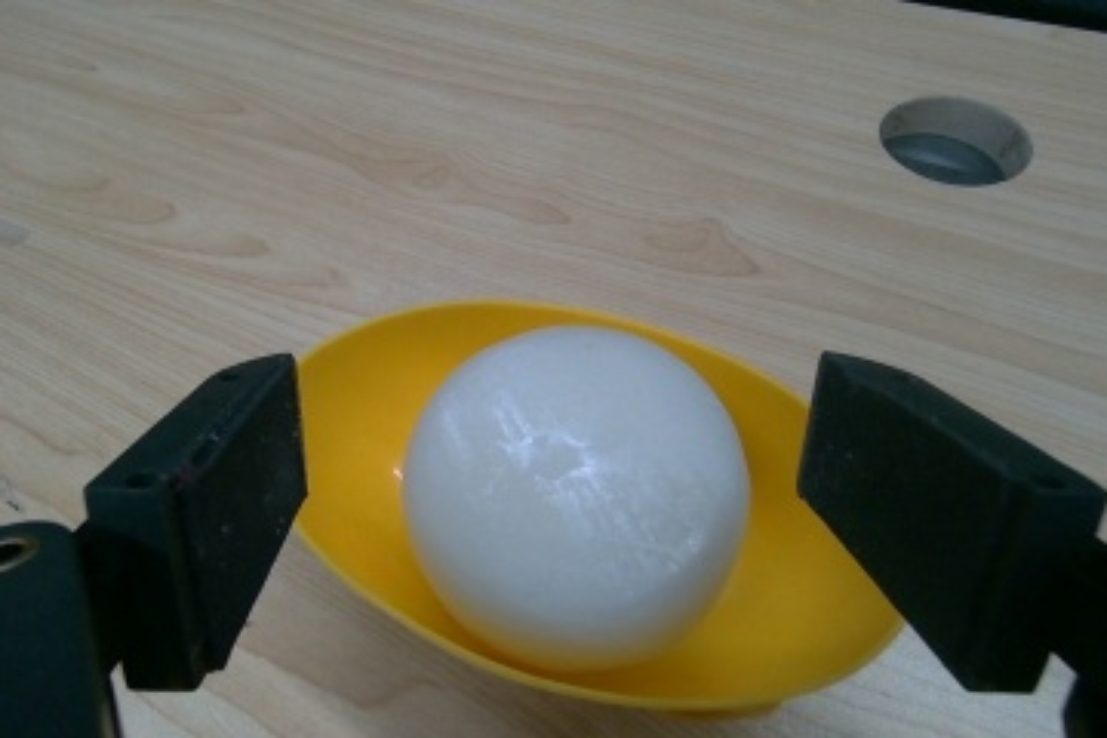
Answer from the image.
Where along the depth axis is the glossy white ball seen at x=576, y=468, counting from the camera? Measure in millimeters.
About 120 mm.
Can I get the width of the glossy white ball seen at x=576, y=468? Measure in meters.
About 0.061 m.
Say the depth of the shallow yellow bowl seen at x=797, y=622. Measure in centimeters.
About 12.6 cm.
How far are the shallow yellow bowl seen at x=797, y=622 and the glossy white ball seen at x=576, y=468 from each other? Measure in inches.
About 2.1 in.
